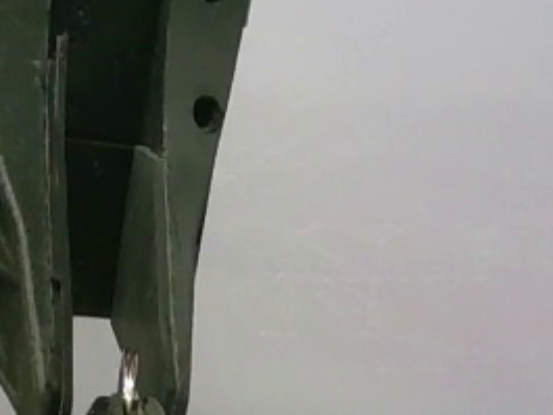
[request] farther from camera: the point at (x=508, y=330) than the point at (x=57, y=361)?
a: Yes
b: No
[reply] a
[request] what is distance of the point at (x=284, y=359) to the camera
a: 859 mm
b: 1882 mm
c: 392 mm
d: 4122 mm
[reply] a
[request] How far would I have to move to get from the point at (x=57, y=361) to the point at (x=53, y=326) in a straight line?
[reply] 8 mm
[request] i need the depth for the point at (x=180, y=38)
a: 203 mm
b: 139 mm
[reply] a
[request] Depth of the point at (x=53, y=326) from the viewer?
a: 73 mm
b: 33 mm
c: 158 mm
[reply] c
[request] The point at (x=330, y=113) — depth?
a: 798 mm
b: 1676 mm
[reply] a
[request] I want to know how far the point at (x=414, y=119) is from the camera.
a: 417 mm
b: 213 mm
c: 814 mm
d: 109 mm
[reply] c
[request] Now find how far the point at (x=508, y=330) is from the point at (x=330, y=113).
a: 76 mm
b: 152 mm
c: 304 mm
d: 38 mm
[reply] c
